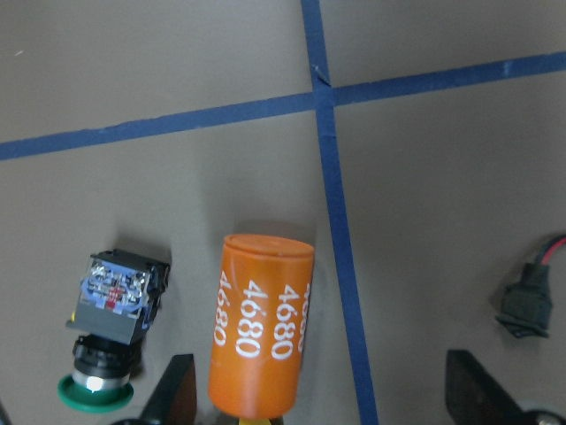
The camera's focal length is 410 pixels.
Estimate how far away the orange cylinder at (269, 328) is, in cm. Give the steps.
Physical size ≈ 4.3 cm
Edges: (215, 322), (304, 332)
Size in the image = √((304 − 215)² + (332 − 322)²) = 90 px
Depth = focal length × physical size / size in the image = 410 × 4.3 / 90 = 19.6 cm
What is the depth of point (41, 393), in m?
0.243
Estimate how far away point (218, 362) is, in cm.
19.4
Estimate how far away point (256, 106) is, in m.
0.225
